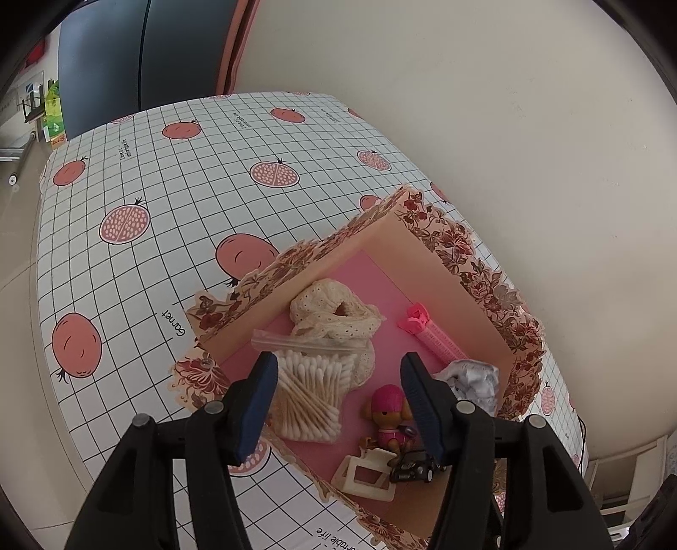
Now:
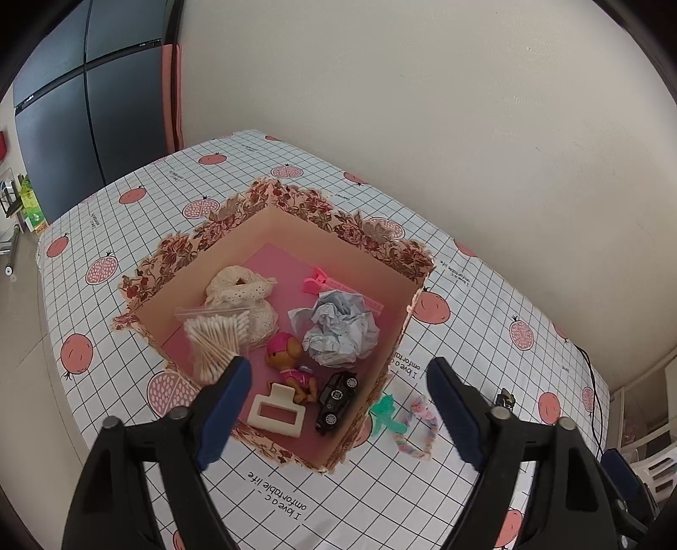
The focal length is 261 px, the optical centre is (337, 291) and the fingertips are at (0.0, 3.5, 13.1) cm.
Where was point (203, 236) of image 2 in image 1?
[327, 245]
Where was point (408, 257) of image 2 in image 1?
[521, 330]
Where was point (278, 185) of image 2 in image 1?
[416, 197]
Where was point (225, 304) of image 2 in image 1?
[327, 341]
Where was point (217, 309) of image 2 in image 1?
[314, 344]
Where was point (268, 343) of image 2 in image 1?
[368, 393]
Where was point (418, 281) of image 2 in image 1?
[517, 352]
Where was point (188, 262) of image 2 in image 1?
[294, 275]
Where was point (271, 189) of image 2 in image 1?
[404, 198]
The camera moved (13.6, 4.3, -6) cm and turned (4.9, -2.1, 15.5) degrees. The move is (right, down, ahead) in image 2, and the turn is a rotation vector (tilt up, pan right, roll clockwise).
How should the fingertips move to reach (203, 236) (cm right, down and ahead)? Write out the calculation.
In image 1: (327, 245)
Lens distortion: too large to triangulate
Estimated depth ≈ 24.7 cm
Right of the camera ≈ -14.3 cm
Down from the camera ≈ -5.8 cm
Offset = (right, down, depth) - fingertips = (-14.3, -5.8, 24.7) - (0.0, 3.5, 13.1) = (-14.3, -9.3, 11.6) cm
Would closing now pinch that exact spot? no
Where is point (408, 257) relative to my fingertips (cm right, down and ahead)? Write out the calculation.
In image 1: (521, 330)
Lens distortion: too large to triangulate
Estimated depth ≈ 27.9 cm
Right of the camera ≈ 7.8 cm
Down from the camera ≈ -3.8 cm
Offset = (right, down, depth) - fingertips = (7.8, -3.8, 27.9) - (0.0, 3.5, 13.1) = (7.8, -7.3, 14.8) cm
Would closing now pinch that exact spot? no
